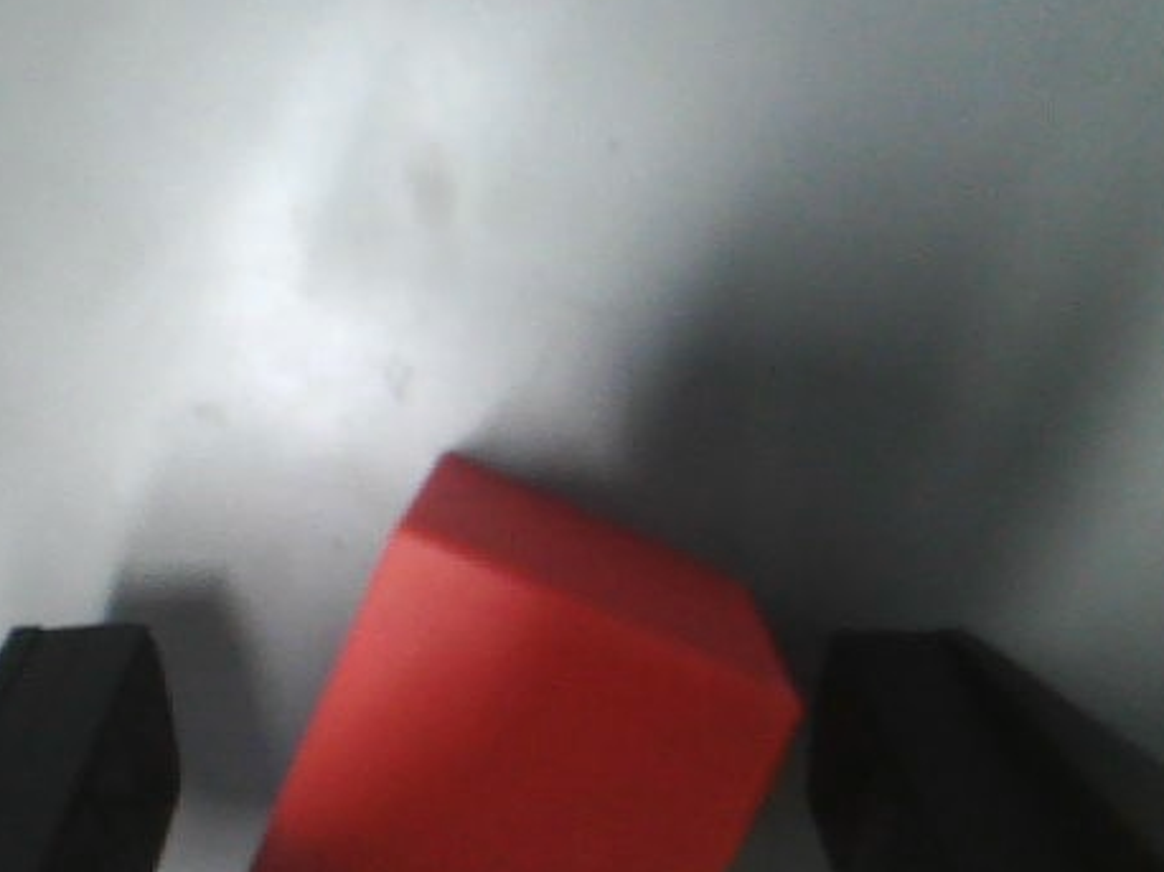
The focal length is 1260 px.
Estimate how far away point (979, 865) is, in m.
0.09
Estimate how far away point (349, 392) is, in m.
0.14
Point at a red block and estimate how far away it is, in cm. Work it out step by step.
Location: (552, 730)
Edge pixels: (334, 674), (733, 851)
Size in the image = √((733 − 334)² + (851 − 674)²) = 436 px
Real size ≈ 3.5 cm
Depth = focal length × real size ÷ size in the image = 1260 × 3.5 ÷ 436 = 10.1 cm
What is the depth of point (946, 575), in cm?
13.4
